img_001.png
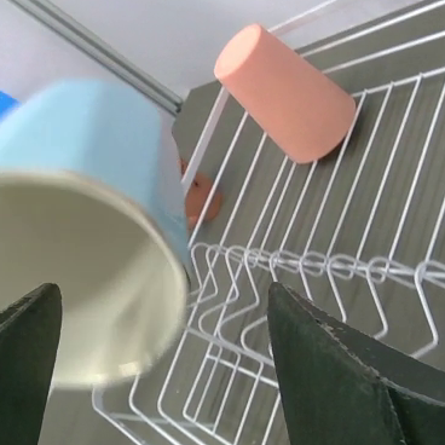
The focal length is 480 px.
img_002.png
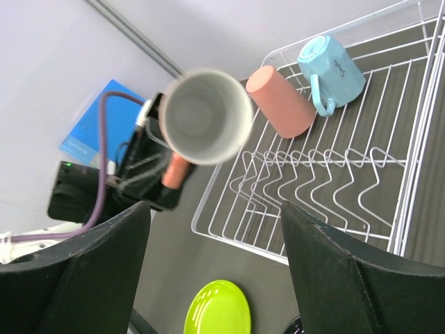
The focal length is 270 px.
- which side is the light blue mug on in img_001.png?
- left
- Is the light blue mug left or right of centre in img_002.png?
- right
